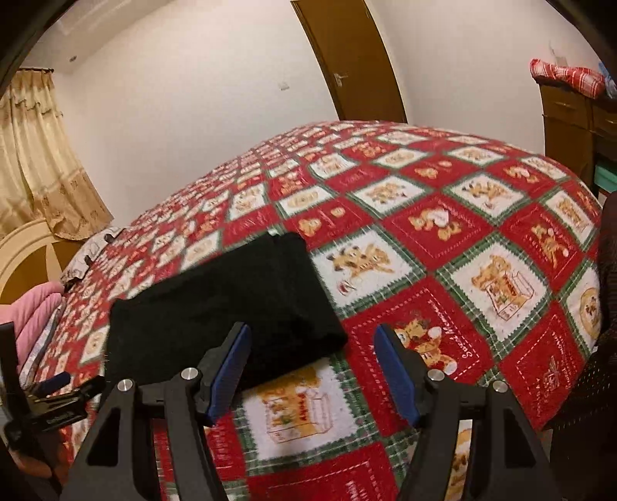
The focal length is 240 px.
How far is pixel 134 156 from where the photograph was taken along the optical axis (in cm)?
167.8

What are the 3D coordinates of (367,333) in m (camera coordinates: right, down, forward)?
(0.042, 0.051, 0.170)

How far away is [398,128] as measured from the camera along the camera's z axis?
1.897ft

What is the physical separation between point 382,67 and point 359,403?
10.109 feet

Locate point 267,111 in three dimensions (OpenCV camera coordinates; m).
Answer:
(-0.430, -1.525, 1.967)

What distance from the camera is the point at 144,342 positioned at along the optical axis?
0.188 meters

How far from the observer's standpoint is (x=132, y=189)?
5.969 ft

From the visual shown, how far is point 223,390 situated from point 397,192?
0.301 meters

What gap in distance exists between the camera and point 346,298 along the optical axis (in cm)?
19.9

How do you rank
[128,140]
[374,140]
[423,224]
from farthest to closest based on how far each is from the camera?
[128,140] > [374,140] > [423,224]

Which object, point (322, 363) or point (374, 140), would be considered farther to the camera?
point (374, 140)

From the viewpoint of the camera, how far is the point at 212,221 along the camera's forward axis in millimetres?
463

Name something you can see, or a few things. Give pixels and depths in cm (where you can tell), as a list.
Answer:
- pants (224, 308): 18.5 cm
- brown door (351, 58)
- wooden dresser (575, 123)
- bedspread (444, 247): 20.0 cm

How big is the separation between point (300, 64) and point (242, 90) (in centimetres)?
66.5

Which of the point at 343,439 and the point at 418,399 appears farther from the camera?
the point at 343,439

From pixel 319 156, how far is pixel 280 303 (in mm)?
498

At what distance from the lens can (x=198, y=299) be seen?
0.668 feet

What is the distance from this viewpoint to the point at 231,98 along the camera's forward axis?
178.0 cm
